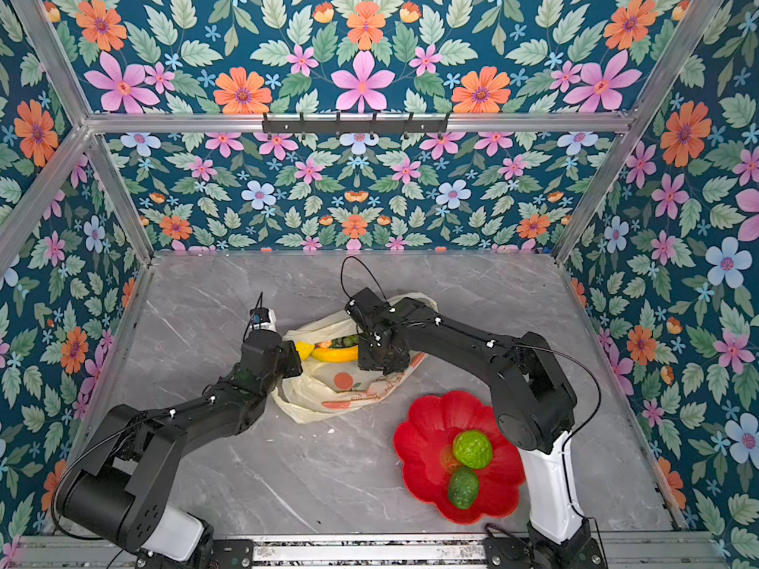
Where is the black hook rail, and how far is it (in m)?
(412, 124), 0.933 m
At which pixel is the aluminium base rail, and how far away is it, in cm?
(428, 567), 75.4 cm
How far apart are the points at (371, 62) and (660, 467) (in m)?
1.026
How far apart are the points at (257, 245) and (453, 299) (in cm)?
56.1
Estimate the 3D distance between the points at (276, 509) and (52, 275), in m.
0.645
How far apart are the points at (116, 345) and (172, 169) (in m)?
0.461
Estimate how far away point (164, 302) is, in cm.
112.2
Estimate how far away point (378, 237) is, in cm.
123.3
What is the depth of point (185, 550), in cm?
62.6
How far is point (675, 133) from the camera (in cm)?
86.8
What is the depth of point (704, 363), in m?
0.807
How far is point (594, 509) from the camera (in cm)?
82.2
